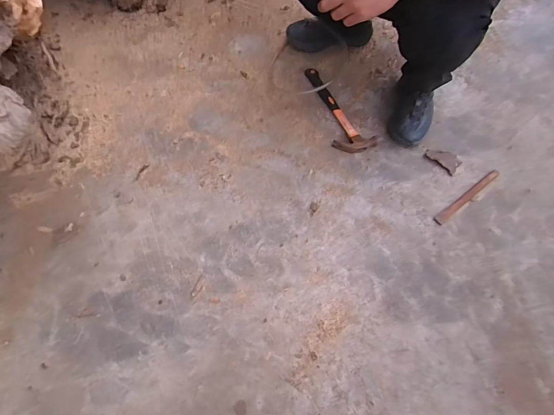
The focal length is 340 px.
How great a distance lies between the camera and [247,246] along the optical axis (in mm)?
812

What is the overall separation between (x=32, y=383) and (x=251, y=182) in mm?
615

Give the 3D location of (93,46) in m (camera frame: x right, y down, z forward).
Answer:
(-0.585, -0.514, 1.056)

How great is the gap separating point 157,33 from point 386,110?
782 mm

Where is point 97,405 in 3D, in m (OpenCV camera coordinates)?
(-0.345, 0.379, 0.666)

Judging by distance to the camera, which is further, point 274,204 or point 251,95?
point 251,95

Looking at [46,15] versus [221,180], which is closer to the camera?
[221,180]

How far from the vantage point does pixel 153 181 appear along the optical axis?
86.7cm

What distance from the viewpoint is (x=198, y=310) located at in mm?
743

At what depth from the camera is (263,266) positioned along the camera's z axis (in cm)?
79.1

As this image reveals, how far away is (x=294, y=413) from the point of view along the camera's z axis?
2.212 feet

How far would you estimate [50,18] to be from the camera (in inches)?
43.27

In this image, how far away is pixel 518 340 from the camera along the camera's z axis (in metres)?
0.762

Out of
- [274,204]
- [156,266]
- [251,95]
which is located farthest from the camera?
[251,95]

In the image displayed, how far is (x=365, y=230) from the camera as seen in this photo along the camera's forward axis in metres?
0.841

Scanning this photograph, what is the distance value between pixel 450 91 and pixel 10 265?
127.8cm

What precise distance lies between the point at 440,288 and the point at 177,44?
104.4 cm

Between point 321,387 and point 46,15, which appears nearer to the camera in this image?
point 321,387

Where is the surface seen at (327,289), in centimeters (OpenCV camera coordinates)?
(11.6, 18.7, 77.9)

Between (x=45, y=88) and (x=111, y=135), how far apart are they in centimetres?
27.2

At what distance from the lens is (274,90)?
1008mm

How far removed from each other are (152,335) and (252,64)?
0.817 m

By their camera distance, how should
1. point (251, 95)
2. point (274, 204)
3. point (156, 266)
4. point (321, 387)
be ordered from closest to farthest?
point (321, 387)
point (156, 266)
point (274, 204)
point (251, 95)
